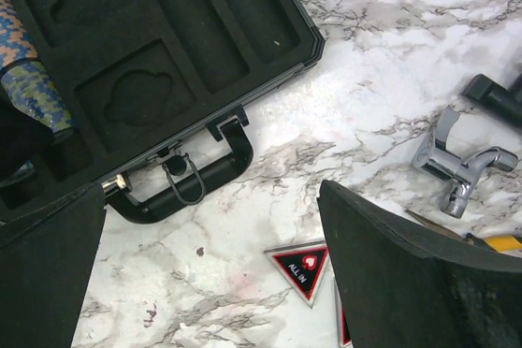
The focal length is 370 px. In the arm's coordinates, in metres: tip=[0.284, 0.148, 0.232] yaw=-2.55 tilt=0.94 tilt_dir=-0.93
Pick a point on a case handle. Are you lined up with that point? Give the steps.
Case handle: at (227, 168)
Where the gripper would land if lowered vertically: (235, 178)
Gap right in the image ≈ -0.008 m
Gap up in the image ≈ 0.010 m
Image right, in the arm's axes = (cos(yaw), sin(yaw)) = (cos(-2.55), sin(-2.55)) = (-0.830, -0.558)
Image up, in the arm's axes = (-sin(yaw), cos(yaw)) = (0.558, -0.830)
Move = gap right * image right + gap up * image up = -0.008 * (-0.830, -0.558) + 0.010 * (0.558, -0.830) = (0.012, -0.004) m
New position = tip + move = (0.284, 0.148) + (0.012, -0.004) = (0.296, 0.144) m
Distance to move = sqrt(0.012^2 + (-0.004)^2) = 0.013 m
Lined up (within 0.02 m)? 0.013 < 0.02, so yes
